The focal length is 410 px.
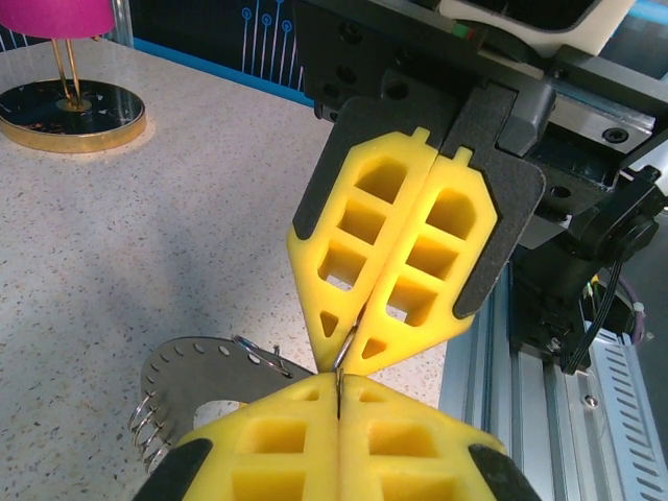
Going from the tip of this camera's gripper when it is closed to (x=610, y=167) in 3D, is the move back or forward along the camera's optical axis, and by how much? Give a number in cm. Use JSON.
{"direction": "forward", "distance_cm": 2.4}

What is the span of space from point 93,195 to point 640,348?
1.831ft

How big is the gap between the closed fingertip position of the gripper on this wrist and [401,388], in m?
0.23

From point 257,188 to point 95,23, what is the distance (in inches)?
8.18

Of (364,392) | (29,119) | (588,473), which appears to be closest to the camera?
(364,392)

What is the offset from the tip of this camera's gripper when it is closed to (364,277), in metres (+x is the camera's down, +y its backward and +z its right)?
(-0.028, -0.006, 0.006)

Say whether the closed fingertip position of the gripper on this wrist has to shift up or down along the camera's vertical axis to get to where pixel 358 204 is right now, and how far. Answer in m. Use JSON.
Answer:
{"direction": "up", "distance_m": 0.045}

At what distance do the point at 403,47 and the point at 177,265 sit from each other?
303 millimetres

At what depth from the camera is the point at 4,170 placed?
40.1 centimetres

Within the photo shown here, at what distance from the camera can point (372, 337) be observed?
9.9cm

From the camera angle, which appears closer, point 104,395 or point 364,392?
point 364,392

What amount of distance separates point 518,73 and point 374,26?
0.04 meters

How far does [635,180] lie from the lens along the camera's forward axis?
0.991 feet

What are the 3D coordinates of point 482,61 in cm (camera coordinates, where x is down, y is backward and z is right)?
(-4.6, -9.8, 3.6)

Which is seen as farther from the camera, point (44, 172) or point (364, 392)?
point (44, 172)

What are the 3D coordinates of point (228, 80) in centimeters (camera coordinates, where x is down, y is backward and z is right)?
(-28.1, -67.2, -17.6)

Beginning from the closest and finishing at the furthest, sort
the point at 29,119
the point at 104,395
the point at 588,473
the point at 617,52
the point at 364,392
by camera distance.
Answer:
the point at 364,392
the point at 104,395
the point at 588,473
the point at 29,119
the point at 617,52

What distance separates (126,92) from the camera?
52.8cm

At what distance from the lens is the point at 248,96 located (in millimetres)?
643

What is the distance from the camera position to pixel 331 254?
10.3 centimetres

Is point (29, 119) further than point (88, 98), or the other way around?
point (88, 98)

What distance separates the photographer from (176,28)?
0.73 m

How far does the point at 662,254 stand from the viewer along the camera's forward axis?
0.53 m

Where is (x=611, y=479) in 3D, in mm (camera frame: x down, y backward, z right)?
(163, -285, 196)

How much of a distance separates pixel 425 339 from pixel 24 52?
30.29 inches

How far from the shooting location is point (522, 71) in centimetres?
10.3

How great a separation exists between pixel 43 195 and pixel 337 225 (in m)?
0.40
